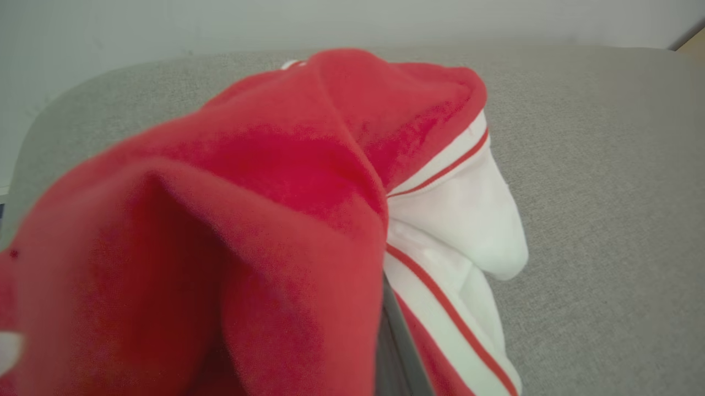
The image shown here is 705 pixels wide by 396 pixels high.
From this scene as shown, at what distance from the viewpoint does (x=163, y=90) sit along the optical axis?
18.5 centimetres

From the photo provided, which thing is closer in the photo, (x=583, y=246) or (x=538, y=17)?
(x=583, y=246)

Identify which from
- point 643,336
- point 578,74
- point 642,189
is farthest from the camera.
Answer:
point 578,74

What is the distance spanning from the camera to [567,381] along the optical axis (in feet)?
0.394

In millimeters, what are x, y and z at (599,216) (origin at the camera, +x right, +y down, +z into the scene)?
(162, -1, 167)

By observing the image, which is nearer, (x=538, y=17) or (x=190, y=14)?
(x=190, y=14)

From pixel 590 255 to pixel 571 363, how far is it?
67mm

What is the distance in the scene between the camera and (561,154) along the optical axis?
0.191 metres

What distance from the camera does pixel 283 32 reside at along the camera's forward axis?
325 millimetres

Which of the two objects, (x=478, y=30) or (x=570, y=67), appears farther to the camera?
(x=478, y=30)

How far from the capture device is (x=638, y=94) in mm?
257

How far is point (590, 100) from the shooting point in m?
0.239

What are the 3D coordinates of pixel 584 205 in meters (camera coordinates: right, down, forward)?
(0.154, -0.009, 0.170)

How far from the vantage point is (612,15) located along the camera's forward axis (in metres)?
0.404

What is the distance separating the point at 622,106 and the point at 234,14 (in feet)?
1.344

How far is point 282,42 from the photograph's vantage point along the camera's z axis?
1.095 feet

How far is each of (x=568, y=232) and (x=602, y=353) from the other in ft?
0.224

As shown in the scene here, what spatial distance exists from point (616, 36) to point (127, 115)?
2.406ft

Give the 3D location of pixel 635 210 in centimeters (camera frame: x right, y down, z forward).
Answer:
(19.4, -0.5, 17.1)

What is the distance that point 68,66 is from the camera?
0.283 m

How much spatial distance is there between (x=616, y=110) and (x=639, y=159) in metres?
0.067

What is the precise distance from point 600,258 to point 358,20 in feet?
1.186

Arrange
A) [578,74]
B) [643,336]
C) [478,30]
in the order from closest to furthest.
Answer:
[643,336] → [578,74] → [478,30]
